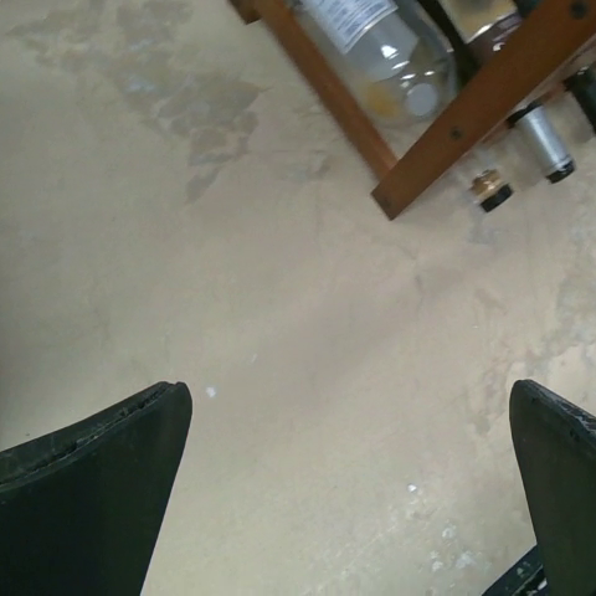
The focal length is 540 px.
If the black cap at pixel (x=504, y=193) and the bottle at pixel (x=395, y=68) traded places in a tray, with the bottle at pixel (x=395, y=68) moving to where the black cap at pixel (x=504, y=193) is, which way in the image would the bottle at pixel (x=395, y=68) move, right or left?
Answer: Right.
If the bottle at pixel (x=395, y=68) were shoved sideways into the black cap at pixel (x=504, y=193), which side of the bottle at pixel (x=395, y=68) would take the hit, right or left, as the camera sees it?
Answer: Right.
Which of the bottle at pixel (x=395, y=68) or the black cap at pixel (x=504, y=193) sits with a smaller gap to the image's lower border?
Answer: The black cap.
